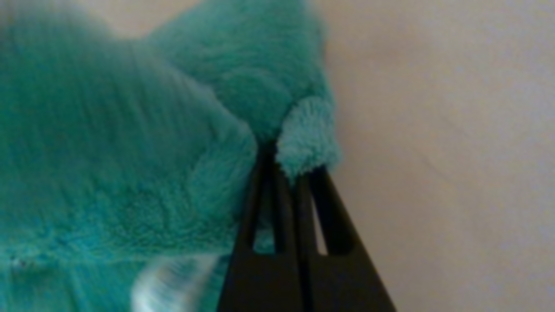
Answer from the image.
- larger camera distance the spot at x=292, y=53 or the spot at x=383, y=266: The spot at x=383, y=266.
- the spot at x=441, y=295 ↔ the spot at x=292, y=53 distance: 13.6 centimetres.
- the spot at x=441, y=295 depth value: 16.7 centimetres.
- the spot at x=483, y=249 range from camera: 16.8 centimetres.
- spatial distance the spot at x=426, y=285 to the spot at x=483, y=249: 3.2 centimetres.
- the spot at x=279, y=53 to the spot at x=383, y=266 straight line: 11.6 centimetres.
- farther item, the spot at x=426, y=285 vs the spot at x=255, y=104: The spot at x=426, y=285.
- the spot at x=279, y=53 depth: 15.0 centimetres.
